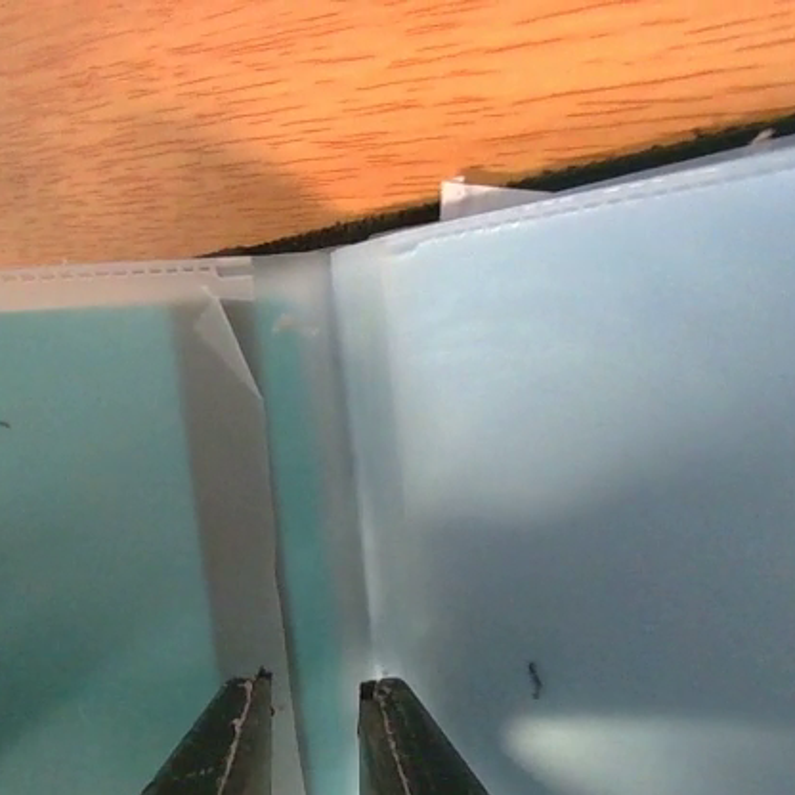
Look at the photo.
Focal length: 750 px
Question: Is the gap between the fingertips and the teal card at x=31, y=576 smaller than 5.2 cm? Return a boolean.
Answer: true

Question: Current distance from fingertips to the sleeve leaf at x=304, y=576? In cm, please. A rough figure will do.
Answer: approx. 2 cm

